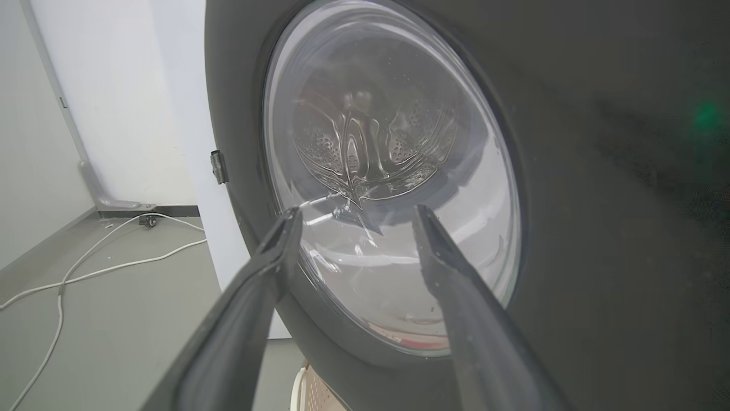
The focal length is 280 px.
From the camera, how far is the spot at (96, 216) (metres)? 1.041 metres
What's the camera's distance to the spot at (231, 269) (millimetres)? 515 millimetres
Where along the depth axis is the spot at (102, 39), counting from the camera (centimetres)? 80.2 centimetres
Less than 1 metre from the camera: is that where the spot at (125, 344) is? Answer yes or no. yes
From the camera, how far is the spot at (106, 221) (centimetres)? 105.9 centimetres
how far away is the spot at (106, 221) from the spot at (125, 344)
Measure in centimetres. 67.5 centimetres
